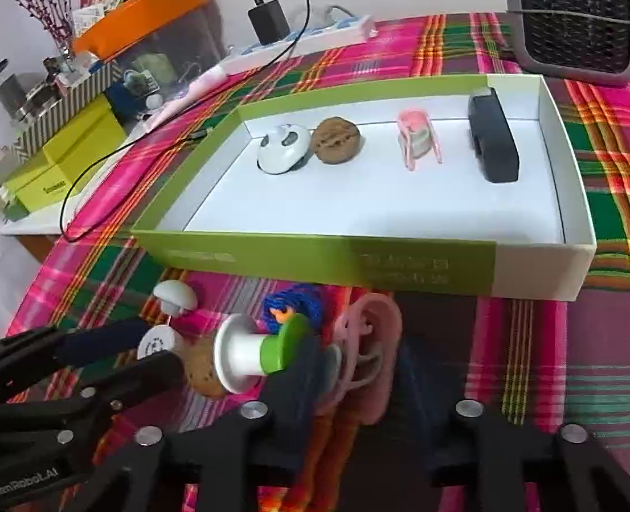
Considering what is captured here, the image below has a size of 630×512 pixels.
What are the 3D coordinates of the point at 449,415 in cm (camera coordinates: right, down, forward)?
(3.1, 3.9, 7.3)

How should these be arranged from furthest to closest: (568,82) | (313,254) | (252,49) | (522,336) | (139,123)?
(139,123) > (252,49) > (568,82) > (313,254) > (522,336)

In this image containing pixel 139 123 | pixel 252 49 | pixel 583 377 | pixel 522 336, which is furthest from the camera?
pixel 139 123

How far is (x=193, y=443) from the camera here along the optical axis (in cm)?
7.1

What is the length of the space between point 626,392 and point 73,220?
0.524m

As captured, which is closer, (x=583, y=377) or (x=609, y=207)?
(x=583, y=377)

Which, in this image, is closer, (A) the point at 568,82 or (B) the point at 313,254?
(B) the point at 313,254

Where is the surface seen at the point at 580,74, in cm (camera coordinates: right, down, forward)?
(21.2, -15.1, 19.6)

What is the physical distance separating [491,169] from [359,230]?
0.077m

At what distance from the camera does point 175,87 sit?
1.844ft

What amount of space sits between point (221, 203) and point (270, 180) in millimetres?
40

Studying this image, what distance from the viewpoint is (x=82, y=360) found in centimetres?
15.8

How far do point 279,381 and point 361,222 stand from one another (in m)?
0.111

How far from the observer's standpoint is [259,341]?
13.1 cm

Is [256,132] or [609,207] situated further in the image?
[256,132]

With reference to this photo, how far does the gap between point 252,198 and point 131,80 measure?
0.542 meters

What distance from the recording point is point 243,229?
0.218m

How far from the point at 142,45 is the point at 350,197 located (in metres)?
0.557

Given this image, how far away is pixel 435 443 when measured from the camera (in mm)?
67

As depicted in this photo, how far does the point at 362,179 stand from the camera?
0.683 ft

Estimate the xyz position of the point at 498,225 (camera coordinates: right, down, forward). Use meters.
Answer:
(0.088, -0.015, 0.152)

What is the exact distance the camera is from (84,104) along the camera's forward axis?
420 millimetres

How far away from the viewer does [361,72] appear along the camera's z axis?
1.069ft
